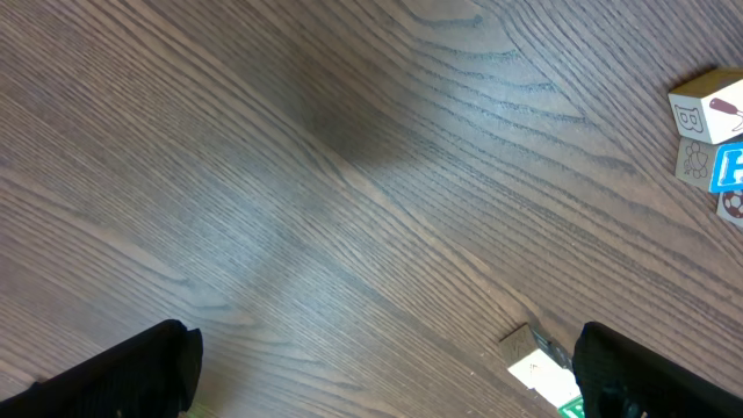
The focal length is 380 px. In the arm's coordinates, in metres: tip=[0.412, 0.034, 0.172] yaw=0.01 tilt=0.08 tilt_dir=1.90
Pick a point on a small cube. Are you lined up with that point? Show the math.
Small cube: pixel (708, 99)
Spot straight below the gripper: (378, 162)
Error right in the picture ≈ 0.181 m
Error up in the picture ≈ 0.047 m
Picture right, in the arm's axes = (cos(yaw), sin(yaw)) = (cos(0.01), sin(0.01)) = (1.000, 0.010)
Picture up, in the arm's axes = (-sin(yaw), cos(yaw)) = (-0.010, 1.000)
Move = error right × picture right + error up × picture up = 0.181 × (1.000, 0.010) + 0.047 × (-0.010, 1.000) = (0.181, 0.049) m
Target = tip + move = (0.412, 0.034) + (0.181, 0.049) = (0.593, 0.083) m
Length of the move = √(0.181² + 0.049²) = 0.188 m
Lined up (within 0.02 m)? 0.188 ≥ 0.02, so no
